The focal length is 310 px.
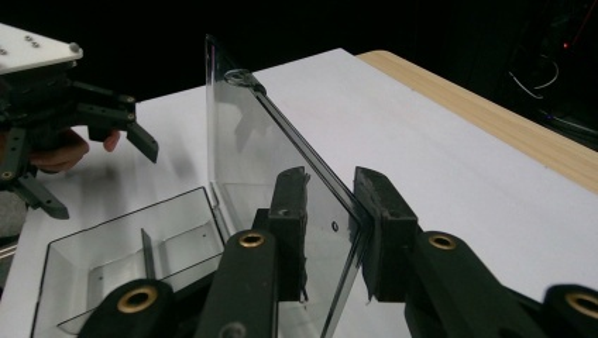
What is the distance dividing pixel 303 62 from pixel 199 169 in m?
0.307

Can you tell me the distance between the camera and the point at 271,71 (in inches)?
21.32

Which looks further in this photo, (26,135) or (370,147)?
(370,147)

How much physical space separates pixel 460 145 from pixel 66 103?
40.4cm

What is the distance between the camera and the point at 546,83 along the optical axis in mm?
1402

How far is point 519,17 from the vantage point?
1.118 metres

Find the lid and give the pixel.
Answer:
(275, 154)

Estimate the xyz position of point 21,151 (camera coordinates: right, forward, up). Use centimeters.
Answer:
(-21.9, 24.1, 1.4)

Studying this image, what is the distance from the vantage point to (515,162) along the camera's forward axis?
0.321m

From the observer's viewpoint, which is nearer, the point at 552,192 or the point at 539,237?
the point at 539,237

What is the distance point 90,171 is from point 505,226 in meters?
0.448

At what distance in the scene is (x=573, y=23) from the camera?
1323 mm

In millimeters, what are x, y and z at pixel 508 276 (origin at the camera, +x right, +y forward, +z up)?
(159, 231, -82)

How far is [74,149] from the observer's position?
0.311 meters

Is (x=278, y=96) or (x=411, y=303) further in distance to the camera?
(x=278, y=96)

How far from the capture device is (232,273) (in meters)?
0.056

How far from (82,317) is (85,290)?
0.046 m

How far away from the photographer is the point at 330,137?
38.1 centimetres
